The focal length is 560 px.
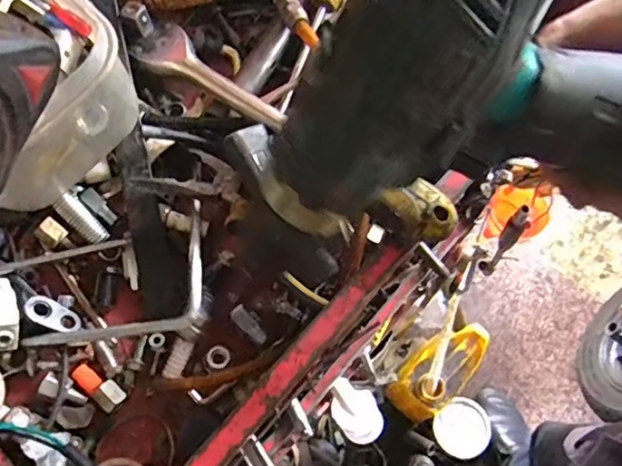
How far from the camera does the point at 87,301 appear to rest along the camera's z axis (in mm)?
330

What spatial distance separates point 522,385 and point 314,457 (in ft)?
1.761

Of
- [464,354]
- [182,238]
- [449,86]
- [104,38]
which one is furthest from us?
[464,354]

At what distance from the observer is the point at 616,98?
19.9 cm

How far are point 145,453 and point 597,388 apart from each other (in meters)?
1.164

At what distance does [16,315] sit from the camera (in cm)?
30.2

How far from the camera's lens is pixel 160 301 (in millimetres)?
324

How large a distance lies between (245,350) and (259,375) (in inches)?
0.83

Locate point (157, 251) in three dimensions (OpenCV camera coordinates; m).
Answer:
(-0.091, 0.011, 0.331)

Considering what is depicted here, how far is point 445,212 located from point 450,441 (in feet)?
3.491

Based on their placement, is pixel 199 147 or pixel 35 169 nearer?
pixel 35 169

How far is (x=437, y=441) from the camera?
1.201 metres

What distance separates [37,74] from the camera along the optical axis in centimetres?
16.5

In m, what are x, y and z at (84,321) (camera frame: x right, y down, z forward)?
(-0.131, 0.051, 0.326)

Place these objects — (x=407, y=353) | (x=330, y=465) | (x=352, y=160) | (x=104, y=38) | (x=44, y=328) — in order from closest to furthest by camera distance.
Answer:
1. (x=352, y=160)
2. (x=104, y=38)
3. (x=44, y=328)
4. (x=330, y=465)
5. (x=407, y=353)

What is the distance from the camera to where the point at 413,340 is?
1387mm

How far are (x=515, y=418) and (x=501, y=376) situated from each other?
0.352 feet

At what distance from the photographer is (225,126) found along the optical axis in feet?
1.115

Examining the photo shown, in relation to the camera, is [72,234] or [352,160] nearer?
[352,160]

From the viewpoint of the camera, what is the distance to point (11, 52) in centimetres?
15.3

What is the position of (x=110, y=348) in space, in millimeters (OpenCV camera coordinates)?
(-115, 66, 320)

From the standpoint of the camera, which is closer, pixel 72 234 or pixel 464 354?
pixel 72 234

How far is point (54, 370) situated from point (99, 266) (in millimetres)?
64
